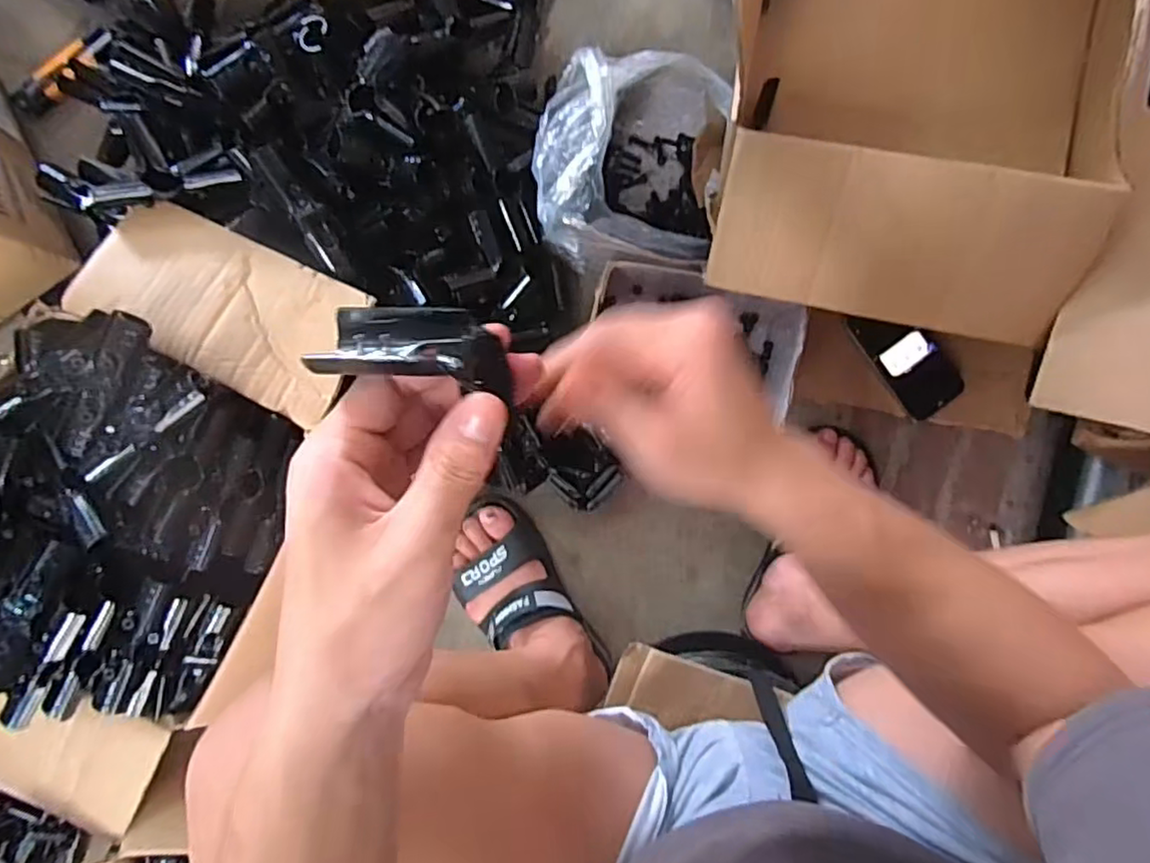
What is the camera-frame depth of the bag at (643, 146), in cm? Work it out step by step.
Edge pixels: (597, 48), (597, 270)
Actual span parallel to the image plane ≈ 22.7 cm
Span in pixels = 270 − 48 = 222 px
Focal length ≈ 640 px
Distance from the camera = focal length × actual span / span in pixels = 640 × 22.7 / 222 = 65.4 cm
